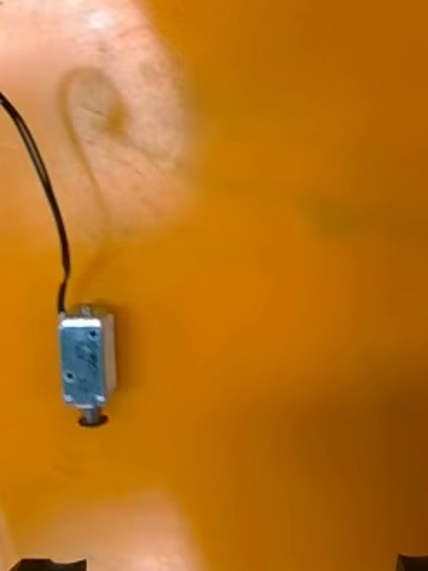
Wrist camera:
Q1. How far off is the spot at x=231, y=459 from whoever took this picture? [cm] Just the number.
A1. 17.3

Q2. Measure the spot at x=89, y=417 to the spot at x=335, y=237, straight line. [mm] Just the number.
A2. 71

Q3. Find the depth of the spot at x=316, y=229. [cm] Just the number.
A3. 15.7

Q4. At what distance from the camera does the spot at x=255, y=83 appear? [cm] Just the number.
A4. 15.0

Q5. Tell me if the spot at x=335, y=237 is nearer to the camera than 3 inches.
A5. No.

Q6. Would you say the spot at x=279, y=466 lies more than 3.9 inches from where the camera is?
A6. Yes.

